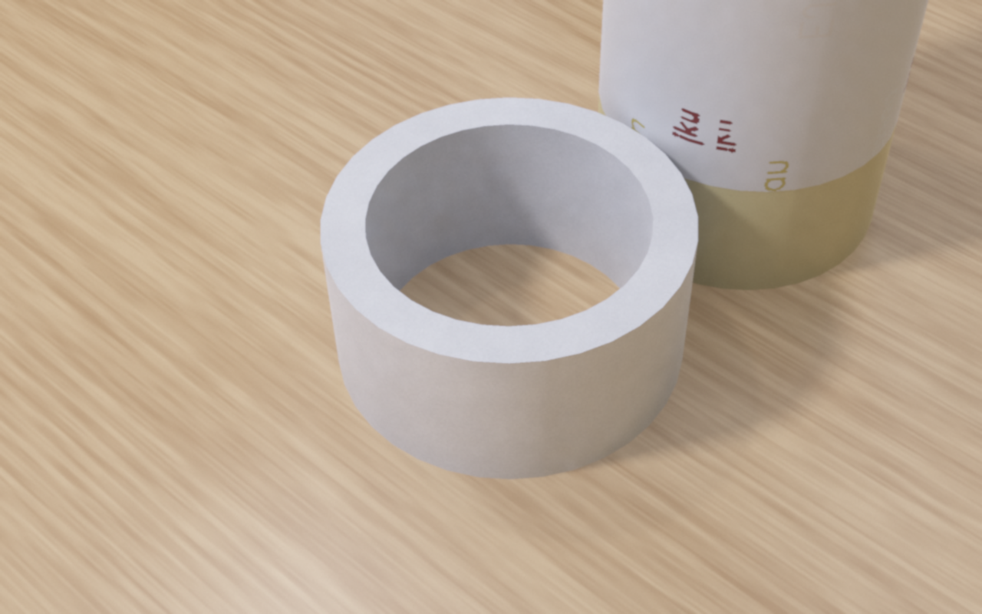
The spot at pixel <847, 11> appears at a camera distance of 34 cm.
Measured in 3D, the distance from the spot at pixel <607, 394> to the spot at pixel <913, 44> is 13 cm.
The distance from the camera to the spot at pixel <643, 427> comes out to 38 cm.
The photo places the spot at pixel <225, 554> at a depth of 36 cm.
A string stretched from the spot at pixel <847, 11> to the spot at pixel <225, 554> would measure 21 cm.
